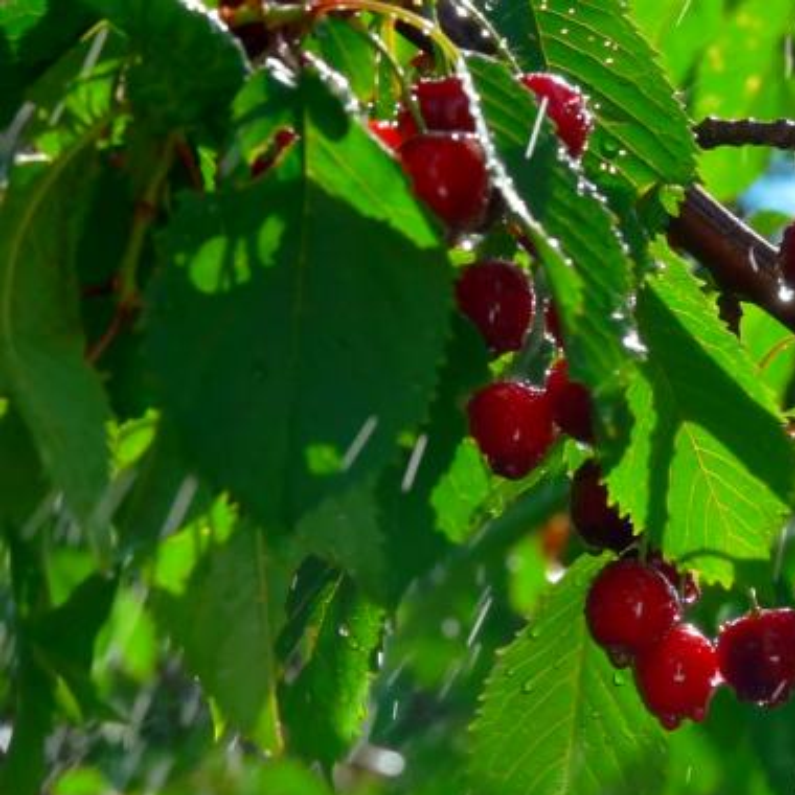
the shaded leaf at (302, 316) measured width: 5.3 cm
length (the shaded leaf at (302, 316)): 7.6 cm
